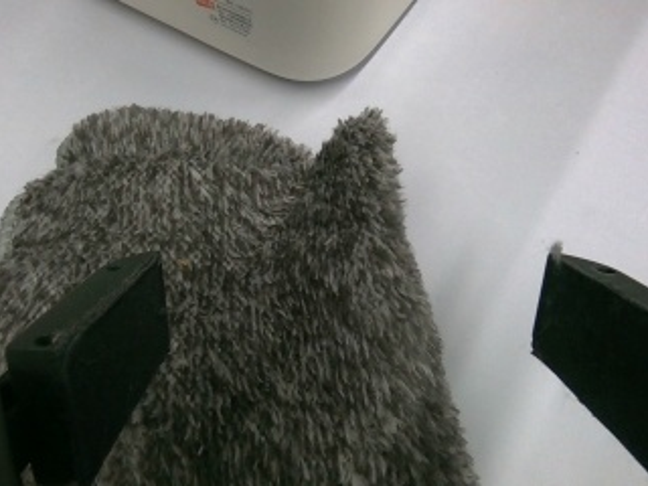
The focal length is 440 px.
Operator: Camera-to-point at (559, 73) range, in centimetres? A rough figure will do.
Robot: Maybe 20 centimetres.
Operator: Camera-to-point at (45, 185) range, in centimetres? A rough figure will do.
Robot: Maybe 13 centimetres.
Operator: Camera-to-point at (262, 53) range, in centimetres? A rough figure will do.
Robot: Maybe 18 centimetres.
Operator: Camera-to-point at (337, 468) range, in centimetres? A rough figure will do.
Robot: Maybe 10 centimetres.
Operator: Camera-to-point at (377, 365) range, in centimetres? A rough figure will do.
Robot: Maybe 11 centimetres.
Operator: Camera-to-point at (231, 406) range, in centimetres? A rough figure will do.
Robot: Maybe 11 centimetres.
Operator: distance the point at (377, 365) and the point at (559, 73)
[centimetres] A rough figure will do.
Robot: That's roughly 16 centimetres.
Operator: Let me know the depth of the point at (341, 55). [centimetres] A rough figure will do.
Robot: 18 centimetres, roughly.
